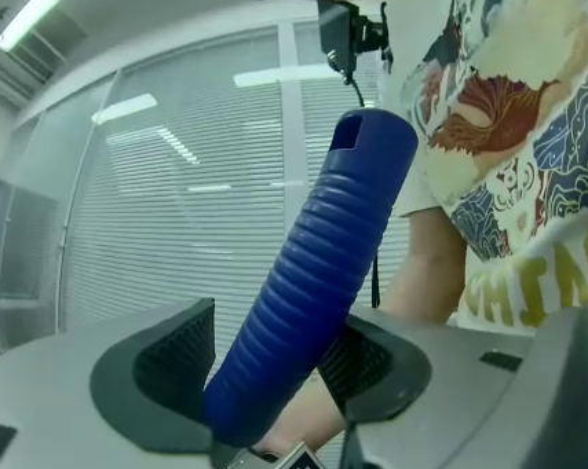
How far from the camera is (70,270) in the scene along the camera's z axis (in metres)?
0.743

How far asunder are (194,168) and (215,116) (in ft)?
0.910

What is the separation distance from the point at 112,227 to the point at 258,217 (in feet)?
2.384

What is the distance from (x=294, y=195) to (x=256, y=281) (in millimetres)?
323

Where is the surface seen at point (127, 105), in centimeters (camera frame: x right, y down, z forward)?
(-101.8, -78.0, 86.5)

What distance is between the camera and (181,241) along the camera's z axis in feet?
2.428

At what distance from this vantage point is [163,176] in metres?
0.780

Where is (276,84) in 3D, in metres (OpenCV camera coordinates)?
(-0.063, -0.693, 0.806)

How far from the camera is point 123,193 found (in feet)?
2.566

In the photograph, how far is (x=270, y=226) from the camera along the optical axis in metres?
0.729

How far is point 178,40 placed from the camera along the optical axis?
0.894m

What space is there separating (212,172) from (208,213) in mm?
175

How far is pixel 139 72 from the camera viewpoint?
906 mm

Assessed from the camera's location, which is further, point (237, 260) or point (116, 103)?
point (116, 103)

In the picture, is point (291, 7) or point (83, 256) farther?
point (291, 7)

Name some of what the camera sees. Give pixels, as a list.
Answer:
- ribbed blue grip [320, 259]

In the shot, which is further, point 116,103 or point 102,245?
point 116,103

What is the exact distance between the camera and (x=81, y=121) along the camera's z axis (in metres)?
0.878
